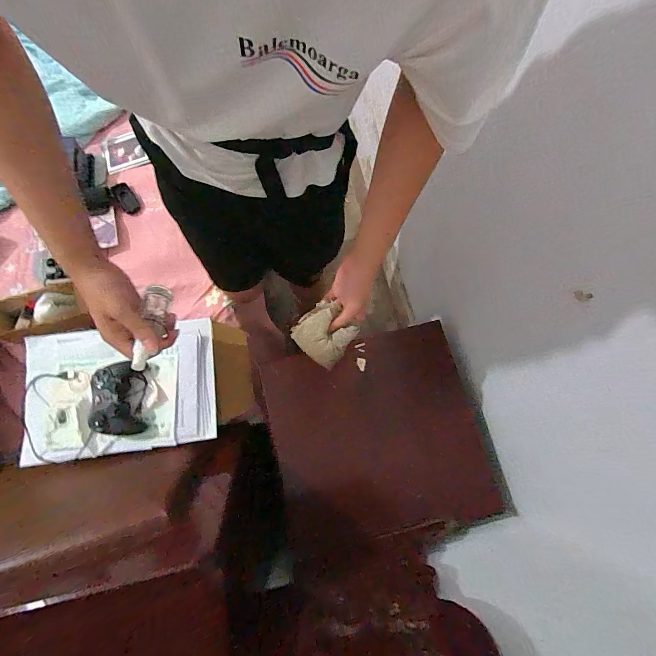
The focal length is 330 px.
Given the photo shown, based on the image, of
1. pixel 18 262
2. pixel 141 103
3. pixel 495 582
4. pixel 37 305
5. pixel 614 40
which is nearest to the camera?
pixel 141 103

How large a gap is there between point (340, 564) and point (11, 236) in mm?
1258

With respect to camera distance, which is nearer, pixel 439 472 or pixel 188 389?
pixel 188 389

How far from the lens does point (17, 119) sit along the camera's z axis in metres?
0.346

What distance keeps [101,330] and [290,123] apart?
0.347 m

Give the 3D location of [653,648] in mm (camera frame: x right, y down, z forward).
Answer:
(436, 429, 431)

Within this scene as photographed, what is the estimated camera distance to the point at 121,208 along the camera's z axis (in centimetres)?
100.3

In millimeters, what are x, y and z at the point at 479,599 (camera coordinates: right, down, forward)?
(301, 539, 636)

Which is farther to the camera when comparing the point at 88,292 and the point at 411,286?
the point at 411,286

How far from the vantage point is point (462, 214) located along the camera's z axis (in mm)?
750

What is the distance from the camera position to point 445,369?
33.12 inches

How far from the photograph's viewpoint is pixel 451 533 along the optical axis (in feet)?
2.318

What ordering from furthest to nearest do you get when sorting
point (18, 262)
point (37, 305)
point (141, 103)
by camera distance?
1. point (18, 262)
2. point (37, 305)
3. point (141, 103)

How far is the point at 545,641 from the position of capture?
54.9 cm

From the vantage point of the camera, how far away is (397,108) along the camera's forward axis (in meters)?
0.414

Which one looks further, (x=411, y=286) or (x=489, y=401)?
(x=411, y=286)

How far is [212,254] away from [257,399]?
1.189ft

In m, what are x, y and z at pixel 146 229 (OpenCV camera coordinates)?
(-0.560, -0.304, 1.011)

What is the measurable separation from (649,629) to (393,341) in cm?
63.2

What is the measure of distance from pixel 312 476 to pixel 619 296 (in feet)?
2.169

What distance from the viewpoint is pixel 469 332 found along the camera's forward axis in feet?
2.729

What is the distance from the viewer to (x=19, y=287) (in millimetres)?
934

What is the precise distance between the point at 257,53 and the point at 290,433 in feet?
2.353
